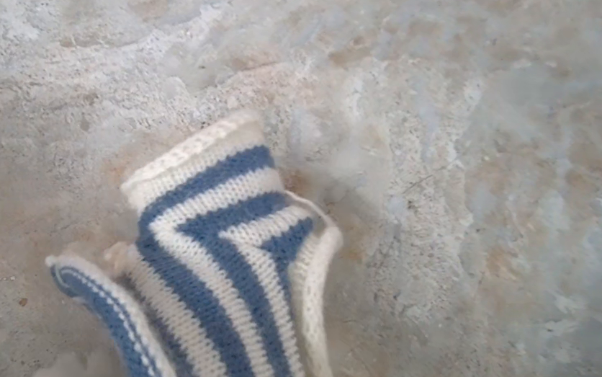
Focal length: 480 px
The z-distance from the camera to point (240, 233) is 13.8 cm.
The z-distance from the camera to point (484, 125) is 21.4 cm.
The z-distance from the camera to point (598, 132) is 21.3 cm.
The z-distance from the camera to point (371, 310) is 18.9 cm.
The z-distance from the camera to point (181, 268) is 12.9 cm.
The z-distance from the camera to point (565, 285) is 19.4 cm.
